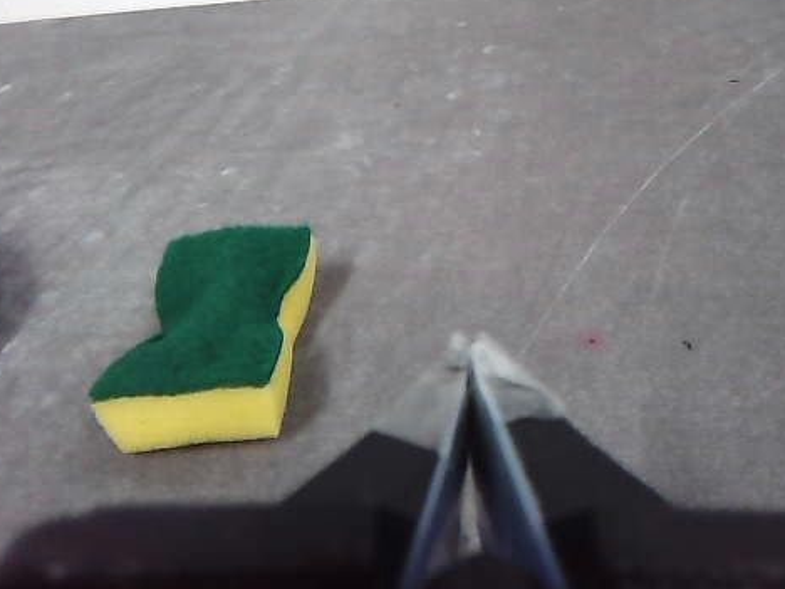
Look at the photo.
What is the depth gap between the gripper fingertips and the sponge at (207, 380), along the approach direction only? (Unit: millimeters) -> roughly 116 mm
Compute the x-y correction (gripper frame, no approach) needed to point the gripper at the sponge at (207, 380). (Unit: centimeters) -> left: 9.4 cm / down: 8.1 cm
